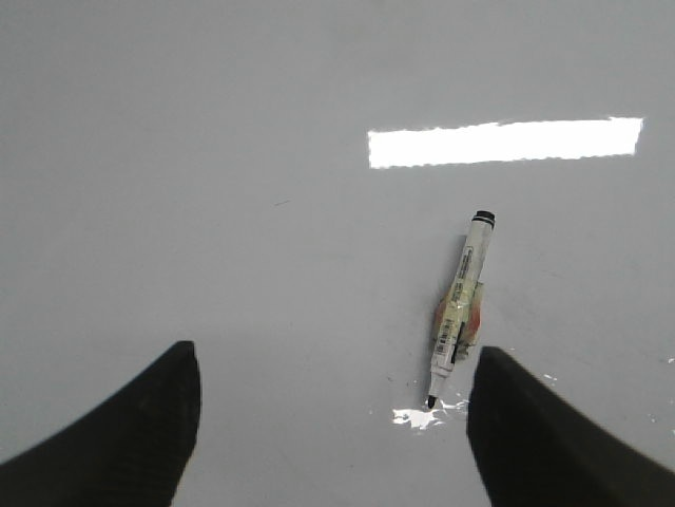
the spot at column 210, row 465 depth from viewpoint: 34.4 cm.
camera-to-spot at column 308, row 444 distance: 34.6 cm.
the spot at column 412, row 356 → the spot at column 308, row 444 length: 9.1 cm.
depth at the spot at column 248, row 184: 39.8 cm.
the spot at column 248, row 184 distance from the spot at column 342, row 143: 8.0 cm.
